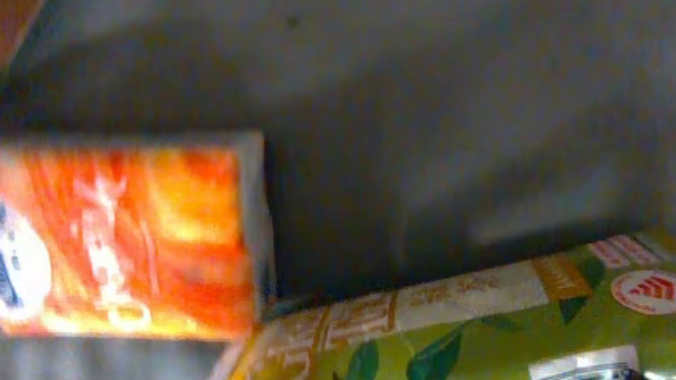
The spot at pixel (352, 232) lies at roughly 15.0 cm from the camera.
The depth of the spot at pixel (244, 27) exceeds that of the spot at pixel (549, 296) by 3.8 cm.
The Euclidean distance from the spot at pixel (619, 45) to the spot at pixel (272, 371) measures 12.0 cm.
The camera sees the spot at pixel (272, 371) at a depth of 12.0 cm.
The distance between the camera and the spot at pixel (175, 50) comes out to 15.1 cm.
From the viewpoint of this photo, the spot at pixel (544, 182) is 13.9 cm away.
The camera is separated from the spot at pixel (619, 45) by 13.2 cm.
